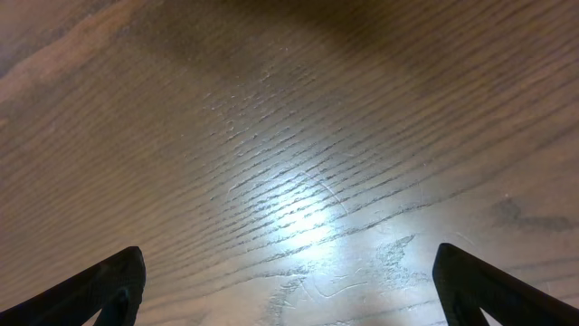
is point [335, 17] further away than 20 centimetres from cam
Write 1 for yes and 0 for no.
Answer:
0
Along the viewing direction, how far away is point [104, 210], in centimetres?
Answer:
19.7 centimetres
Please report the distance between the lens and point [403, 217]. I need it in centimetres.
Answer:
17.6 centimetres
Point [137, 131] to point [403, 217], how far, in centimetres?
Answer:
16.8 centimetres
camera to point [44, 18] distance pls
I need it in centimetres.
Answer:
15.7 centimetres
